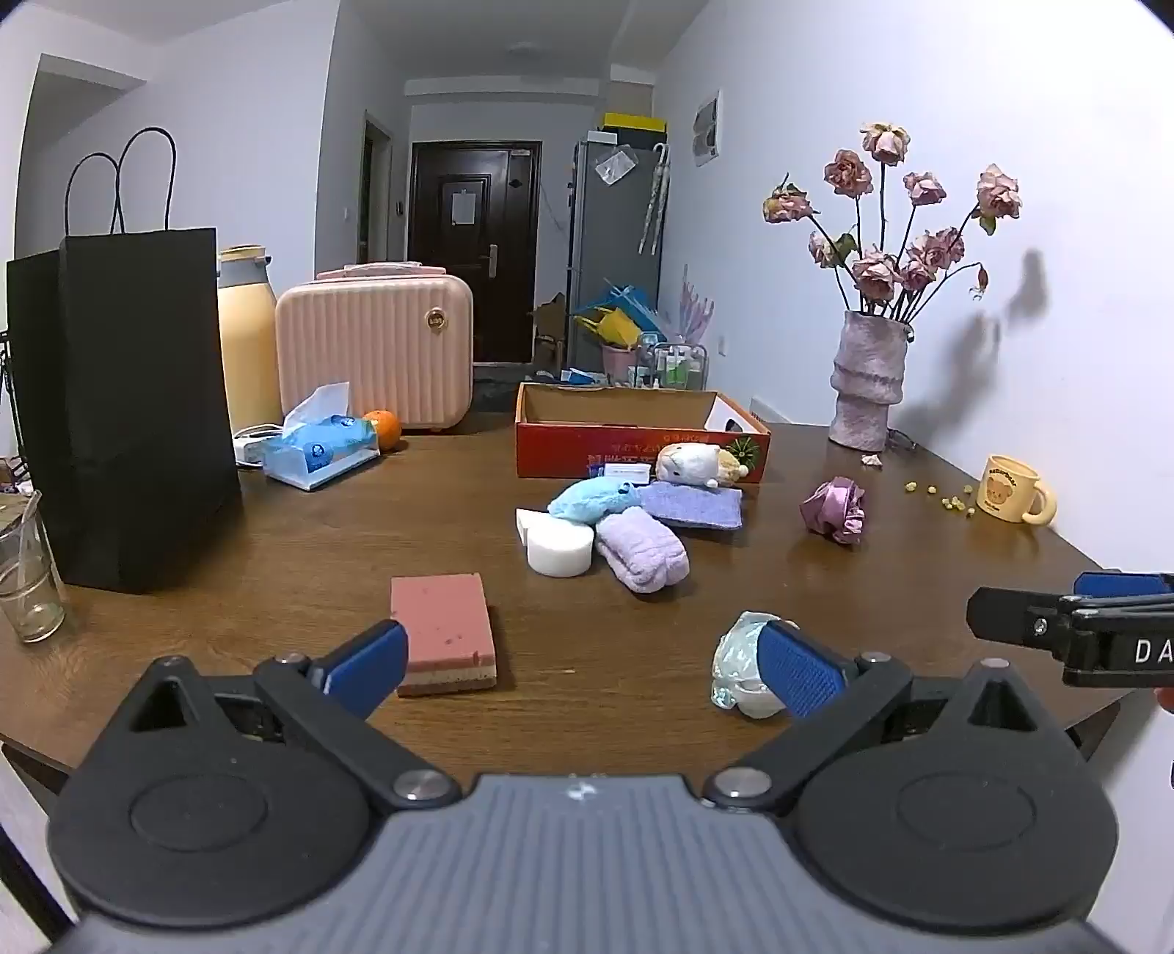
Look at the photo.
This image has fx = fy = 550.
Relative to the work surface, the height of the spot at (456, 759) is 0.0 cm.
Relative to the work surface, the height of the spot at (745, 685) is 3.3 cm.
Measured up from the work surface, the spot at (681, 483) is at 4.2 cm.
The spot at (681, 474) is 5.4 cm above the work surface.
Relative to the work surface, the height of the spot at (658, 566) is 3.5 cm.
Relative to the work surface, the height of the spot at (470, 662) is 2.7 cm.
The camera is 26.4 cm above the work surface.
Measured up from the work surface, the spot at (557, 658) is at 0.0 cm.
